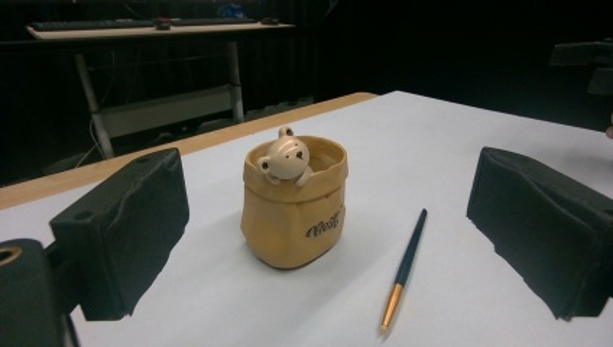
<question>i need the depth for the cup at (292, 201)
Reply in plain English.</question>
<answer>The camera is 0.21 m from the cup at (292, 201).</answer>
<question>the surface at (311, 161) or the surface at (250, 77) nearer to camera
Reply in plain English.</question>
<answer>I'd say the surface at (311, 161).</answer>
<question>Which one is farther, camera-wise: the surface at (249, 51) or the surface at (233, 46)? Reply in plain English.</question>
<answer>The surface at (249, 51) is farther.</answer>
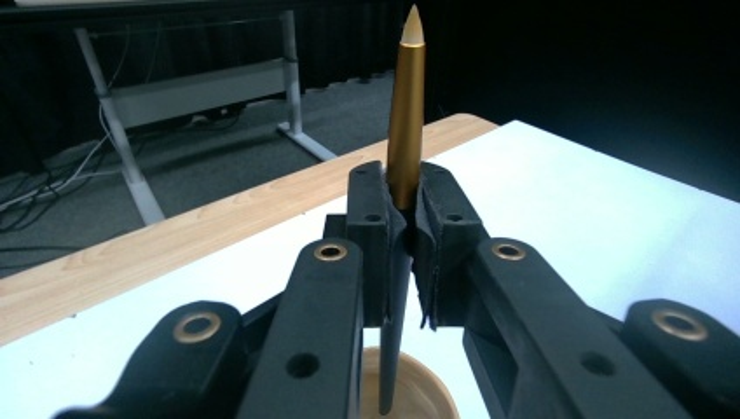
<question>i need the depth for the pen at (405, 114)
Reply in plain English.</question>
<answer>The camera is 0.10 m from the pen at (405, 114).</answer>
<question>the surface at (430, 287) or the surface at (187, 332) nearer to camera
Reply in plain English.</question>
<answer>I'd say the surface at (187, 332).</answer>
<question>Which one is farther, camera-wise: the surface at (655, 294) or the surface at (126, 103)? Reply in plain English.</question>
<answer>The surface at (126, 103) is farther.</answer>
